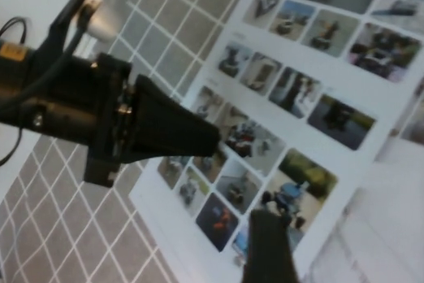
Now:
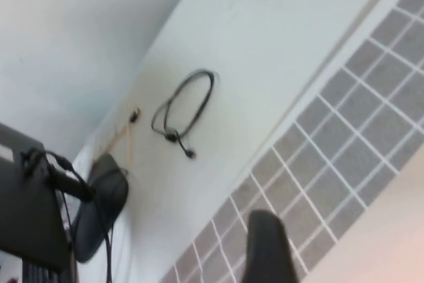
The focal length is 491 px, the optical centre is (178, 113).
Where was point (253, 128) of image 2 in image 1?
hidden
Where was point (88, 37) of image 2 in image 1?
out of view
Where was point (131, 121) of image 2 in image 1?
out of view
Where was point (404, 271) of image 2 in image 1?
hidden
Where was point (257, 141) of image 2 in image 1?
hidden
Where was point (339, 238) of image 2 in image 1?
hidden
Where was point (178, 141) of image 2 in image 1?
hidden
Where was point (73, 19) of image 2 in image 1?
out of view
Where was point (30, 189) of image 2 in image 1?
out of view
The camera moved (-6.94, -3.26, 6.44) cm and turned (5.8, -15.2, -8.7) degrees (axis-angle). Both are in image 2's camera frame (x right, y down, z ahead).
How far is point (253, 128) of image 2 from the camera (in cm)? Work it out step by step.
Same point in image 1: hidden, so can't triangulate
Estimated depth ~ 63.0 cm
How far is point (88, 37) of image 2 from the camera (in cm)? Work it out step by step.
Same point in image 1: out of view, so can't triangulate
Estimated depth ~ 122.7 cm
